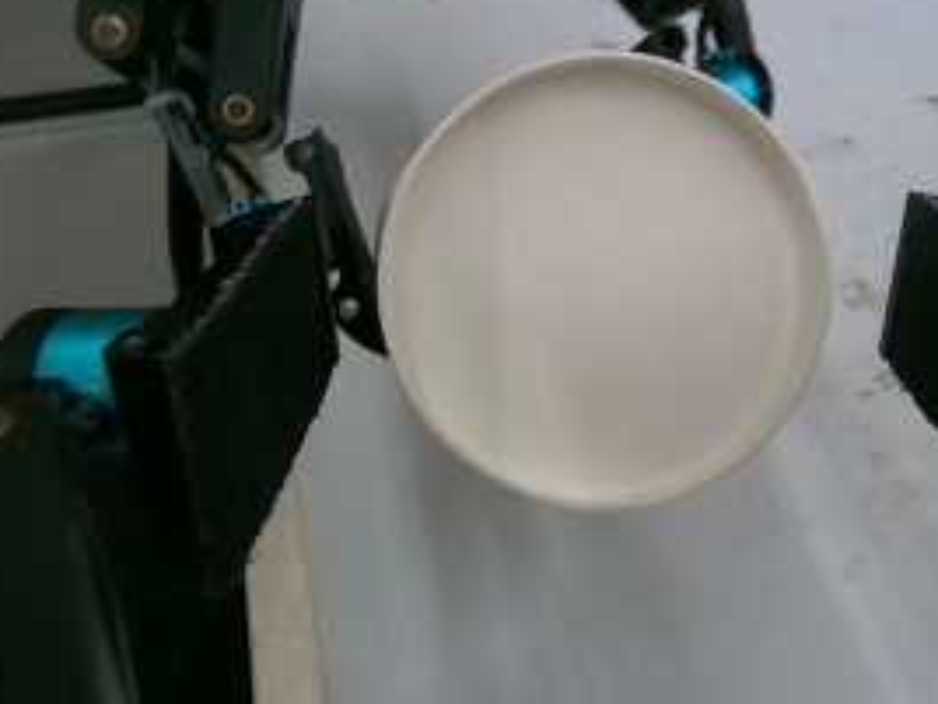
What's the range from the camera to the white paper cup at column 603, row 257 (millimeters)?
Roughly 99 millimeters.
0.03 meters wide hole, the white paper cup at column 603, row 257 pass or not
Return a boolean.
False
